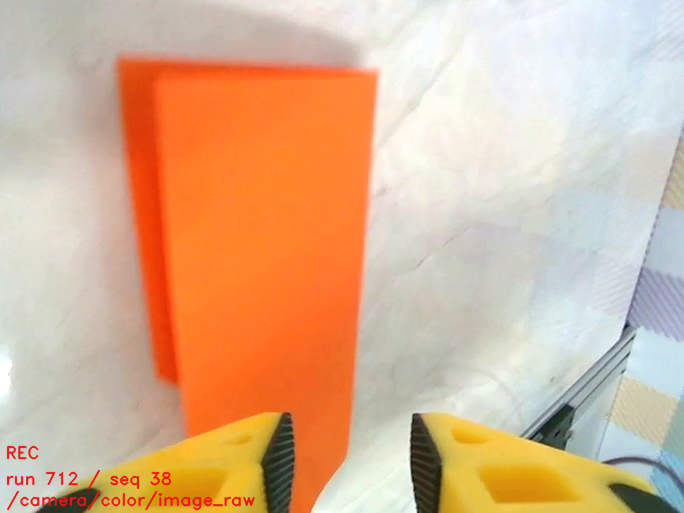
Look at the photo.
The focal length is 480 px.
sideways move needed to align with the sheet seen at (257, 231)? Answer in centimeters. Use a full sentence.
Lining my fingers up with the sheet seen at (257, 231) takes a sideways move of 2.8 centimetres left.
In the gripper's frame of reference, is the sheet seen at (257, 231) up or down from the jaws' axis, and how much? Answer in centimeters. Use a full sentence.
In the tool frame, the up-or-down offset from the tool line to the sheet seen at (257, 231) is 1.6 centimetres up.
